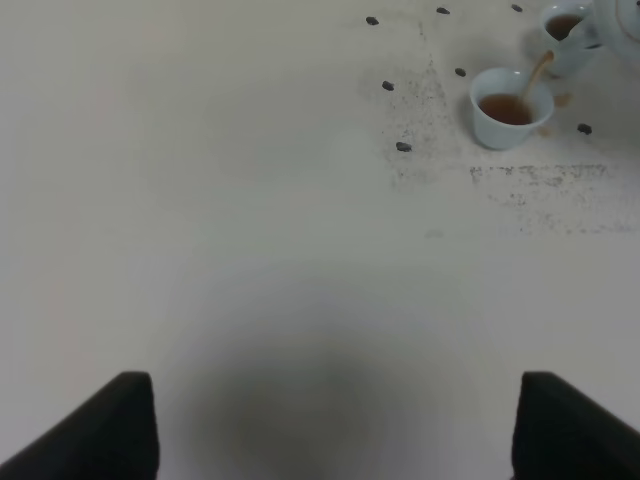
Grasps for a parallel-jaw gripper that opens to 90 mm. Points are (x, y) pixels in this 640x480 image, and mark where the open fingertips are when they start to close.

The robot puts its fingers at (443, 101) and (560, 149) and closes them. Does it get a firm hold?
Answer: Yes

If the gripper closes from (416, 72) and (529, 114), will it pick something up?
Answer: No

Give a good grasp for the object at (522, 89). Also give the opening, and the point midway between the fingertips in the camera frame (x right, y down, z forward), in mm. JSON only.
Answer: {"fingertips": [[450, 111], [546, 124]], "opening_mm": 68, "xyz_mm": [123, -90, 434]}

